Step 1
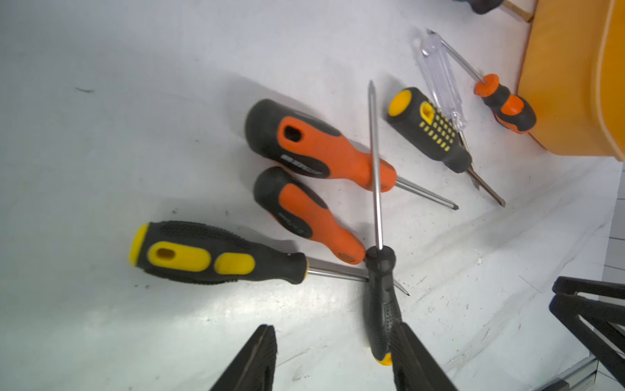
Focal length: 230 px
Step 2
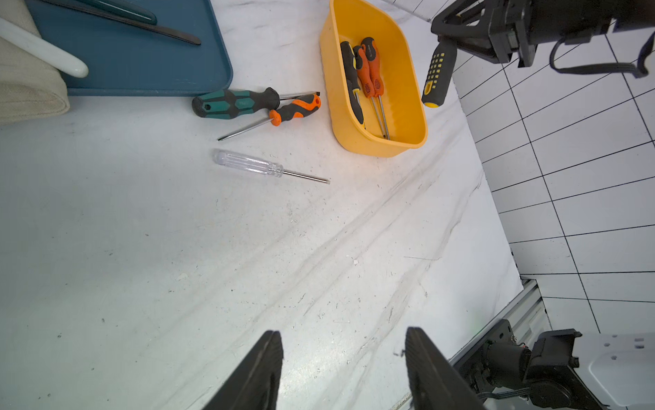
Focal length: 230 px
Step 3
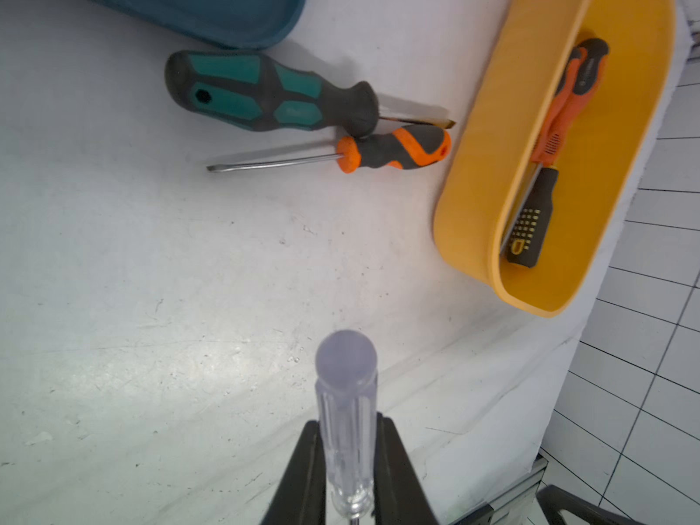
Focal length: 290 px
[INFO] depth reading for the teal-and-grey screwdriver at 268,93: 0.123 m
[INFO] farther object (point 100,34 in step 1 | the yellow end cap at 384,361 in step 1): the yellow end cap at 384,361 in step 1
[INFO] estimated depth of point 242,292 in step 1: 0.139 m
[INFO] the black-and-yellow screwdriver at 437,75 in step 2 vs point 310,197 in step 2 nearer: the black-and-yellow screwdriver at 437,75 in step 2
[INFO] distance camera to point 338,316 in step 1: 0.170 m
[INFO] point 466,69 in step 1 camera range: 0.204 m
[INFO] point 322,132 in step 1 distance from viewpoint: 0.119 m
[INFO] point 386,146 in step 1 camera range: 0.173 m
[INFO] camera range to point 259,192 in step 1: 0.118 m
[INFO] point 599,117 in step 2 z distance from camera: 0.454 m
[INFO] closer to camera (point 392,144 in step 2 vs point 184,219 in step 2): point 184,219 in step 2
